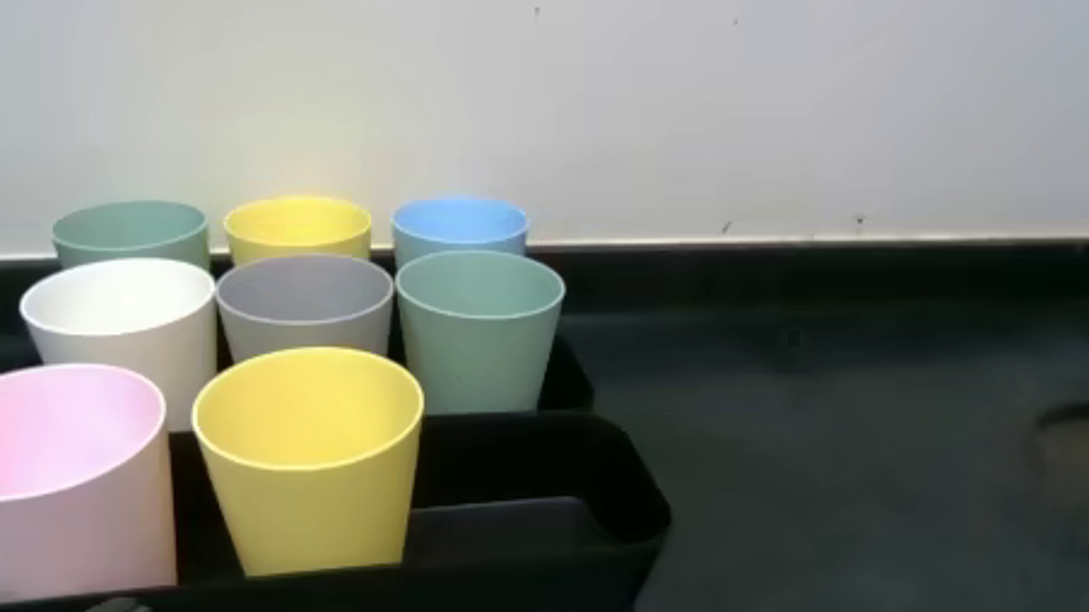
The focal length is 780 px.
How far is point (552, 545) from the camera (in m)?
0.327
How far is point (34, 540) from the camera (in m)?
0.227
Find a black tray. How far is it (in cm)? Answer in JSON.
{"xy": [540, 516], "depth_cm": 34.2}
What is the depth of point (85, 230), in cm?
39.9
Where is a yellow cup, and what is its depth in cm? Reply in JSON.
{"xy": [309, 410], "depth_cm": 28.9}
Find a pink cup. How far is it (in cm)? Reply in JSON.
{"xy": [32, 459], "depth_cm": 27.2}
